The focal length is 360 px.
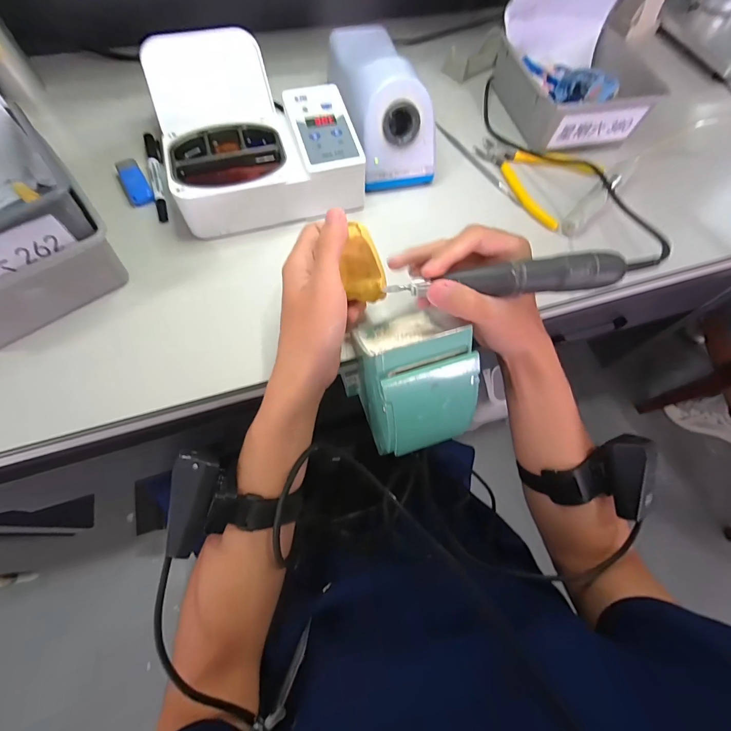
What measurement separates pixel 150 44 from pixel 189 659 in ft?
1.88

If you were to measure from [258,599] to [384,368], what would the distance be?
214 mm

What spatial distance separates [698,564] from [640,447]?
1.22 meters

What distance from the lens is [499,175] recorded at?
426 mm

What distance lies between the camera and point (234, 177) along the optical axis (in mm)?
364

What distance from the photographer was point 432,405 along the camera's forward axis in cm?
26.2

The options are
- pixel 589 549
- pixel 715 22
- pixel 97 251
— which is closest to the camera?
pixel 97 251

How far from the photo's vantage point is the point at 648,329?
0.71m

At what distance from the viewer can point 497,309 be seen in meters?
0.26

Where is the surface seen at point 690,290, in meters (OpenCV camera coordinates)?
(0.532, -0.123, 0.582)

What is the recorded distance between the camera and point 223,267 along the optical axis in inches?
14.76

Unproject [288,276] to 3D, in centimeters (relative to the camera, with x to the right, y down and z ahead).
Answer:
(-6.0, -6.8, 27.5)

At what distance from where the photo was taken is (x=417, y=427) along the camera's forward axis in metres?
0.27

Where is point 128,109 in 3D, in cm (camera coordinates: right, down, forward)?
(-35.5, -38.4, 53.2)

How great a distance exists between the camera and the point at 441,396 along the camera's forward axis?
0.26 meters

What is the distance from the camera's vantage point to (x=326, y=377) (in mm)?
280

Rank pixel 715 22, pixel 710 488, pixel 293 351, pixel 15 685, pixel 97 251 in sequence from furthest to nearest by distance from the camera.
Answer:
pixel 710 488 → pixel 15 685 → pixel 715 22 → pixel 97 251 → pixel 293 351

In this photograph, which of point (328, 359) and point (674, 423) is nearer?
point (328, 359)

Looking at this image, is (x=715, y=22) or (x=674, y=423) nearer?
(x=715, y=22)

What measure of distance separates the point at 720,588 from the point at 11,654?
199.0 centimetres

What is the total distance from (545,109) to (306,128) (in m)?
0.28

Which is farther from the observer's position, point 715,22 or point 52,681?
point 52,681

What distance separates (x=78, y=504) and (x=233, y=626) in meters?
0.54
